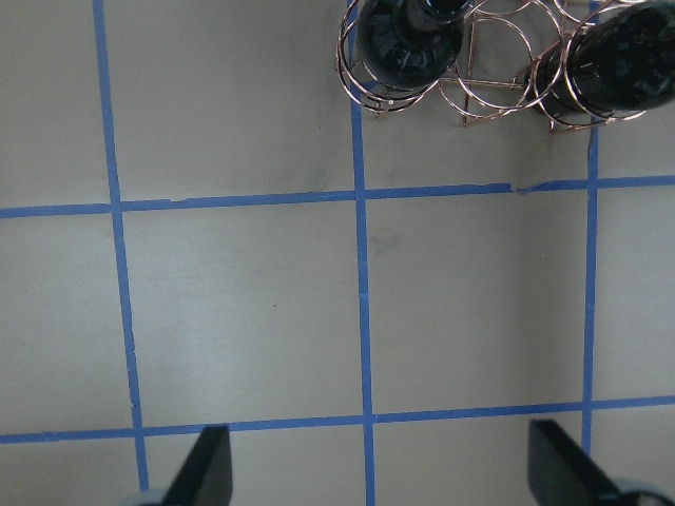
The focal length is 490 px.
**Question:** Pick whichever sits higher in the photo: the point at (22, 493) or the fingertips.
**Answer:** The fingertips.

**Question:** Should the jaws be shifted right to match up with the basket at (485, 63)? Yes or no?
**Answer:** Yes.

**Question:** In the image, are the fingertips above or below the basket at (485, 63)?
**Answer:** Below.

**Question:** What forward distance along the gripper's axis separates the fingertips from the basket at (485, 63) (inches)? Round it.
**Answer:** ~13 inches.

